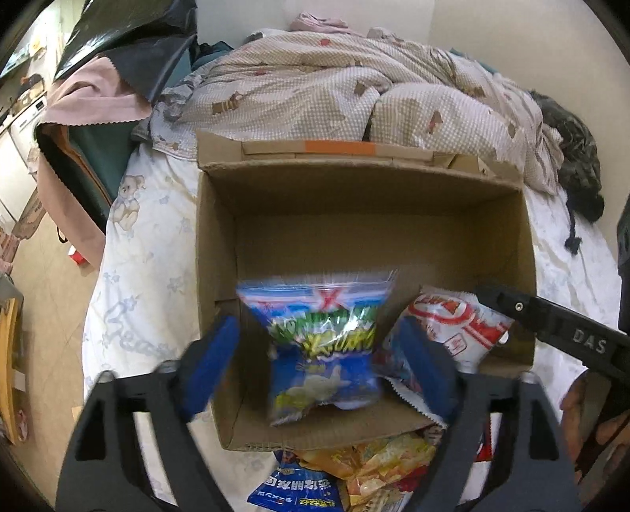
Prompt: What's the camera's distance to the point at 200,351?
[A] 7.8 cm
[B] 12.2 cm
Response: [A] 7.8 cm

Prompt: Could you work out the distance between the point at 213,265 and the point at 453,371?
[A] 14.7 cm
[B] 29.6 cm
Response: [A] 14.7 cm

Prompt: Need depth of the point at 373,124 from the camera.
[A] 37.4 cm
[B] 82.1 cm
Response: [A] 37.4 cm

